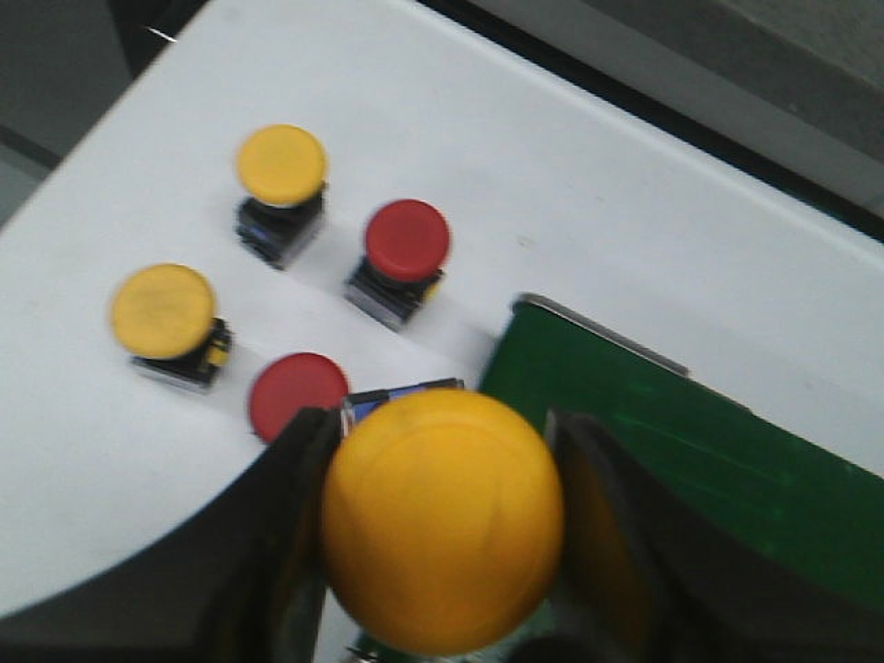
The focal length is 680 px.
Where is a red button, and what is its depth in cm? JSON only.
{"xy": [406, 235], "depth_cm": 28.3}
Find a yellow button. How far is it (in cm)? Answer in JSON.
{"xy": [281, 165], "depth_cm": 28.4}
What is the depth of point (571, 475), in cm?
10.9
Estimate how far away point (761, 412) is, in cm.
36.8
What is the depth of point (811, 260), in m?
0.410
